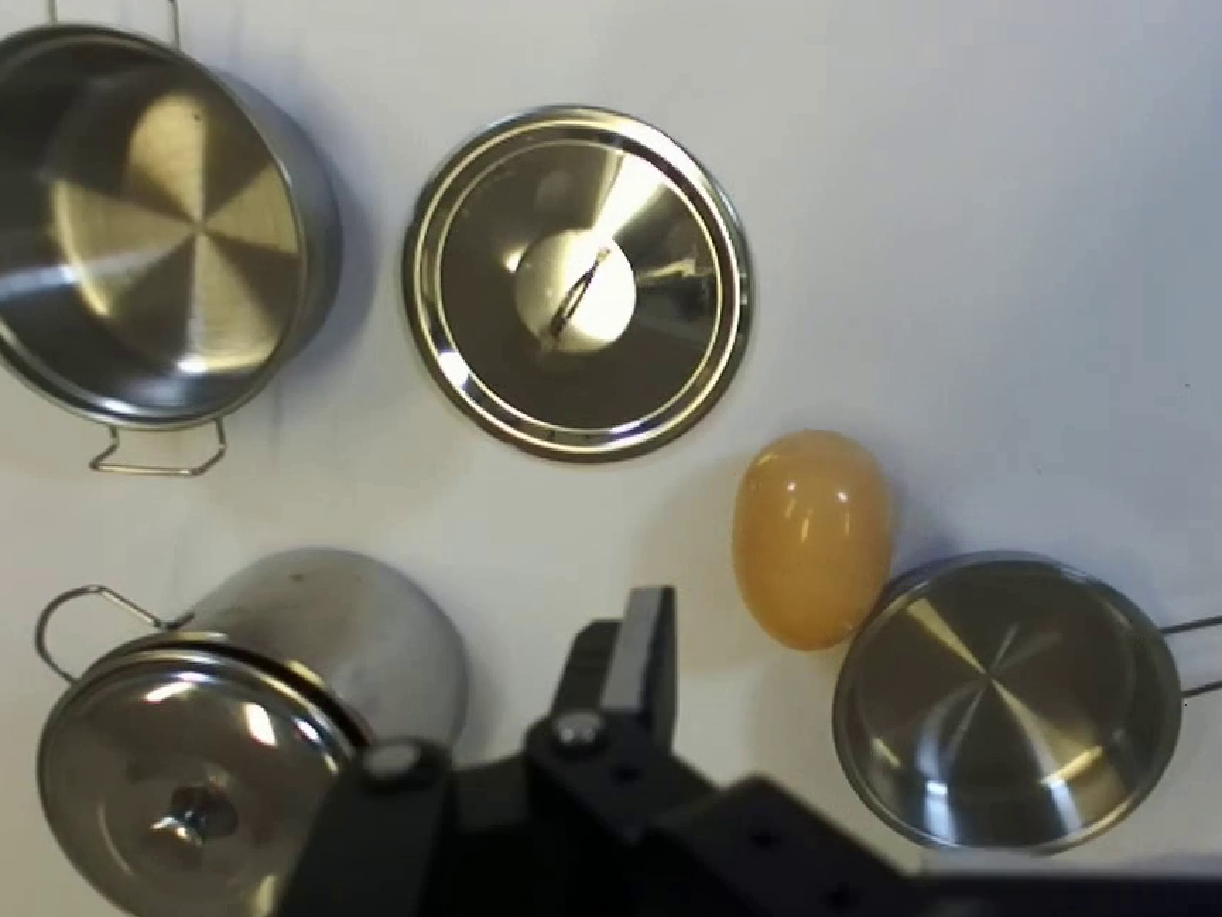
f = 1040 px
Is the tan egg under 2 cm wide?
no
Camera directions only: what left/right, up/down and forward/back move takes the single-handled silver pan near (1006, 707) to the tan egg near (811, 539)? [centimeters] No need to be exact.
6 cm to the left, then 5 cm up, then 3 cm back
